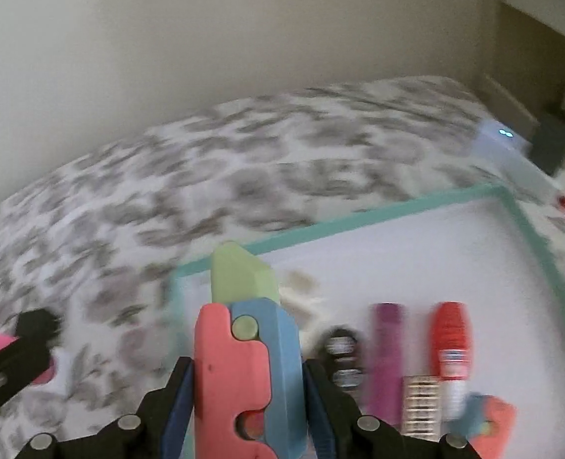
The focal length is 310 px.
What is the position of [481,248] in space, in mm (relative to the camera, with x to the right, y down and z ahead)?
(167, 8, 216)

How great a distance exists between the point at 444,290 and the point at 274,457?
0.176 meters

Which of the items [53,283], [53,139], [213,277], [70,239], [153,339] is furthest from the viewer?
[53,139]

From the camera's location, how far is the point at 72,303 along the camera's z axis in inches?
9.90

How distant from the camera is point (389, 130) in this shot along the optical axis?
32.4cm

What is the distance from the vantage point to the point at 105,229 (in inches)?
11.99

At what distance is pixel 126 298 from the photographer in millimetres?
244

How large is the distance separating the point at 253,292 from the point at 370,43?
45.0cm

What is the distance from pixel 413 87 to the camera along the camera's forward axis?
386mm

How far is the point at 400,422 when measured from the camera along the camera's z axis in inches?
5.71

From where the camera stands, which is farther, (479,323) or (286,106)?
(286,106)

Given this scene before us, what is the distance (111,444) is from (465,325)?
19.9 centimetres

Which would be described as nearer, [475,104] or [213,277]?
[213,277]

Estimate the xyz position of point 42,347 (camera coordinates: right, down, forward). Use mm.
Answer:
(-96, 44, 87)

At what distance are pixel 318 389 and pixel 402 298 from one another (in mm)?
136

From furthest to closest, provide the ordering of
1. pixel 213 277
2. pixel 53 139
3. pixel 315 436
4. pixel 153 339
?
pixel 53 139 > pixel 153 339 > pixel 213 277 > pixel 315 436

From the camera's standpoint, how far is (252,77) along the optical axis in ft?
1.402

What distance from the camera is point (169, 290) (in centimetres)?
24.1

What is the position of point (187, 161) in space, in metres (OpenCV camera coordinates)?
(-0.111, -0.085, 0.348)

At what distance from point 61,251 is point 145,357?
0.204 m

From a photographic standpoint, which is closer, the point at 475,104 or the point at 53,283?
the point at 53,283

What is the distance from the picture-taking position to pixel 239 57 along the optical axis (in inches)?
15.87

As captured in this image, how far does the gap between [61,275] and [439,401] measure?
1.239ft
